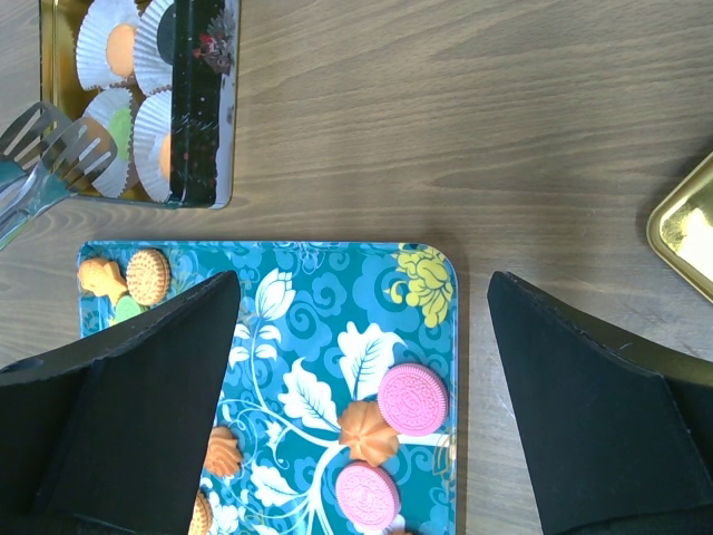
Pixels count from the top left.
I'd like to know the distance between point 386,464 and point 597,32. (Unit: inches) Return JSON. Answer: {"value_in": 10.7}
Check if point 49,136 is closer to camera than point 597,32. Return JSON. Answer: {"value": false}
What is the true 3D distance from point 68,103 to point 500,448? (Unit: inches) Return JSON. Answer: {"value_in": 17.1}
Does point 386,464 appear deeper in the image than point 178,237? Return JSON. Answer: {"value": false}
